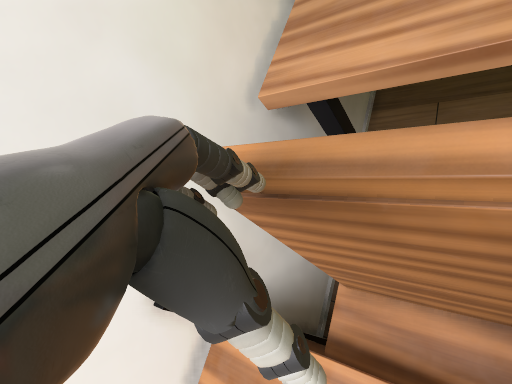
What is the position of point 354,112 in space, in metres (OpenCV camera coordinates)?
(0.438, -0.353, 1.323)

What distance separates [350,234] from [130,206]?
0.891 feet

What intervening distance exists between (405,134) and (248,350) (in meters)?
0.170

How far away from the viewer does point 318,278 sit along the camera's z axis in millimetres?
1091

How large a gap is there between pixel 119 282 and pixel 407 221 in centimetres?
22.6

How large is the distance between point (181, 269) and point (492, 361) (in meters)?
0.600

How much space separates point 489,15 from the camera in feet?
1.523

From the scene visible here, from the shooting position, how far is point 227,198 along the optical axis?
204mm

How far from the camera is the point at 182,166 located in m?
0.103

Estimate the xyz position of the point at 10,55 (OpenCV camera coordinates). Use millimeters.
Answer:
(-322, -179, 391)

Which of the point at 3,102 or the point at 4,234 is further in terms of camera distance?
the point at 3,102

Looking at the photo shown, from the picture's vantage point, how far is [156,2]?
0.554 metres

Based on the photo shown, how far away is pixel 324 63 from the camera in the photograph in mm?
635

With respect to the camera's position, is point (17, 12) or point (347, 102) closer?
point (17, 12)

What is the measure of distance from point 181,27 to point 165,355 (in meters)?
0.653

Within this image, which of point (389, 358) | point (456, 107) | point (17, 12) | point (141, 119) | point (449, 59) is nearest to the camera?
point (141, 119)

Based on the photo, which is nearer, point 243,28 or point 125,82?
point 125,82

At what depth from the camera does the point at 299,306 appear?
98.9cm

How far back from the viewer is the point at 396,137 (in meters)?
0.204

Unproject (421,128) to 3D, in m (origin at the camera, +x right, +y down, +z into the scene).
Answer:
(0.109, -0.042, 0.196)

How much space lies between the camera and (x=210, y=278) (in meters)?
0.082

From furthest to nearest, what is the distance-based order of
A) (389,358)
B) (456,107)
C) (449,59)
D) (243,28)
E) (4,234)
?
(456,107), (243,28), (389,358), (449,59), (4,234)
